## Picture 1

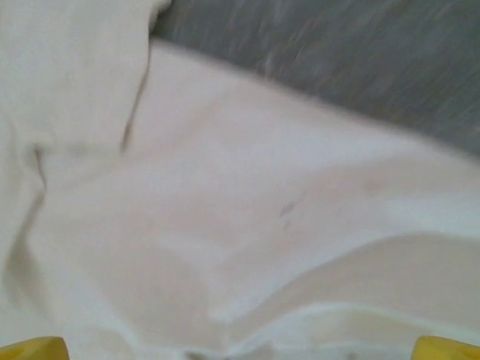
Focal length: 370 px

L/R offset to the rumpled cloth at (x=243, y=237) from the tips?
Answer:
right 0.2 cm
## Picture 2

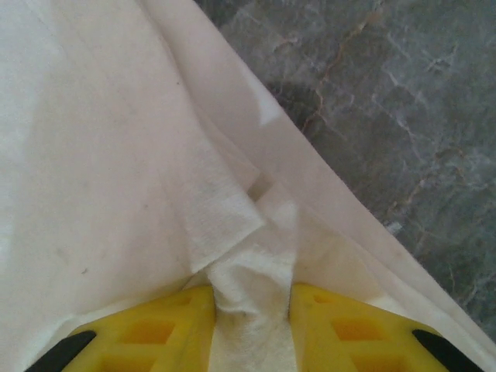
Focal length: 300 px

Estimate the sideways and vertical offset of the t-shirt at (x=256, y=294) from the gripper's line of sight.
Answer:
right 0.1 cm, then up 0.6 cm
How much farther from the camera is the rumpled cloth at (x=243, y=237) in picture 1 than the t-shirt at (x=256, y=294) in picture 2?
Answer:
8.6 cm
